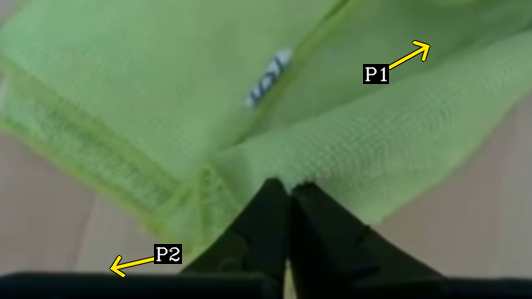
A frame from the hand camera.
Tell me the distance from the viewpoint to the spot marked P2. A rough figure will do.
about 5 inches
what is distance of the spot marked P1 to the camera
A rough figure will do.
about 6 inches
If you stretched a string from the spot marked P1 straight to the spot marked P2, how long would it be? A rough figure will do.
about 5 inches
